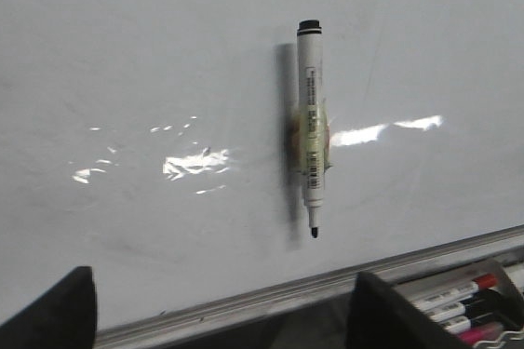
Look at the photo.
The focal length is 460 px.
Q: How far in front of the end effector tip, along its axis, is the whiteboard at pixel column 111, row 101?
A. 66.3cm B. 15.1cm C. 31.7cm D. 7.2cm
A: B
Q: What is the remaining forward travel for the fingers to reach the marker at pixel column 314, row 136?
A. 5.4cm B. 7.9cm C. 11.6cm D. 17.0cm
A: D
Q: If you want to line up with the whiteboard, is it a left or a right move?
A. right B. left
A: B
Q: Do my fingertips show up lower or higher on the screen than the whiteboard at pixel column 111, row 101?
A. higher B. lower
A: B
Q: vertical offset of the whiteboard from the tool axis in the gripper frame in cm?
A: 1.9cm up
